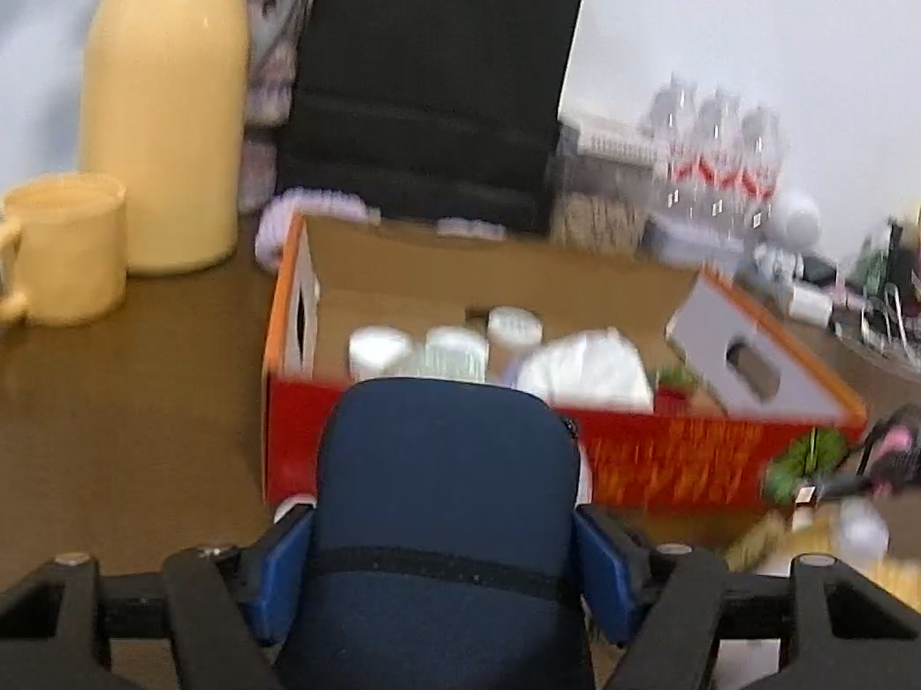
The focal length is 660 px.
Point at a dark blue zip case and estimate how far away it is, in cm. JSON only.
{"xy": [446, 520], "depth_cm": 12.0}
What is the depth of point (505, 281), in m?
0.487
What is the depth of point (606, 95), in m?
0.698
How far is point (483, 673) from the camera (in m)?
0.100
